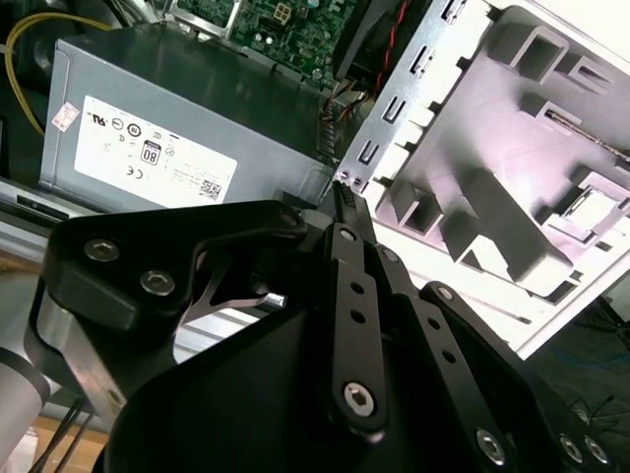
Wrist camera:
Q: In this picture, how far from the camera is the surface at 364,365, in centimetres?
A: About 7.4 cm
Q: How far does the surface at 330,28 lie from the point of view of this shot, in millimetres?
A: About 291 mm
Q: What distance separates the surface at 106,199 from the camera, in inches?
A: About 8.4 in
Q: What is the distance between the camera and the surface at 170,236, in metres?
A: About 0.089 m
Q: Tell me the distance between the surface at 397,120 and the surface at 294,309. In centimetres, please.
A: About 11.2 cm
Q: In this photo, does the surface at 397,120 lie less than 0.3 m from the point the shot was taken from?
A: Yes
